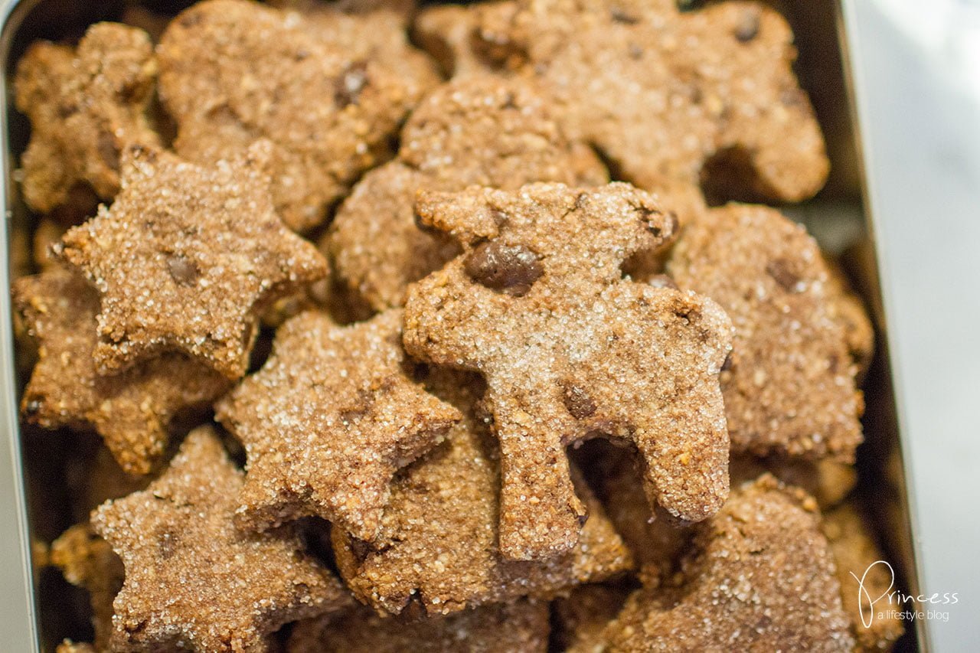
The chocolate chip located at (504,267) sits 20.3 centimetres from the camera.
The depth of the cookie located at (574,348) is 20.3 centimetres.
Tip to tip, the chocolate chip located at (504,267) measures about 1.2 centimetres.
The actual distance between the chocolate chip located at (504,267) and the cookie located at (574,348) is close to 1.7 centimetres.
